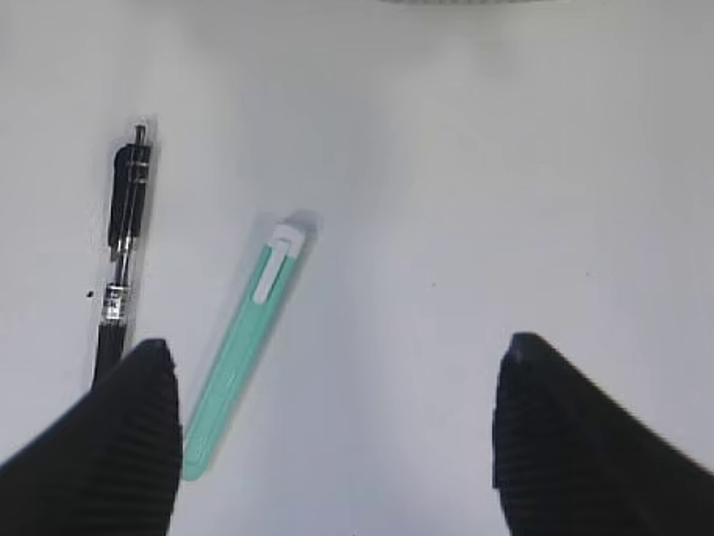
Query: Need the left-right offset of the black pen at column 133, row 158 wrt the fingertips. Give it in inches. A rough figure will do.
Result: Left 3 inches
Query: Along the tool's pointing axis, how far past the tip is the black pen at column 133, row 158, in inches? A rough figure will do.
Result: 9 inches
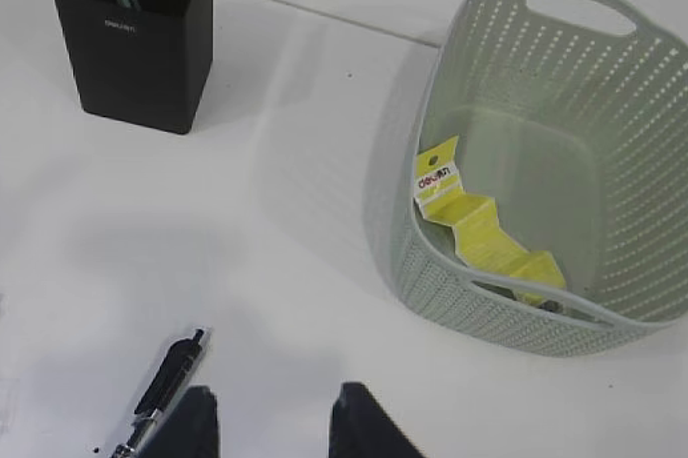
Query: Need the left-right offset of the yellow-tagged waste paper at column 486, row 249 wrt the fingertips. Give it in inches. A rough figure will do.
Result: Right 6 inches
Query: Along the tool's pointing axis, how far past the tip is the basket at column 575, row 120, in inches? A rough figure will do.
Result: 14 inches
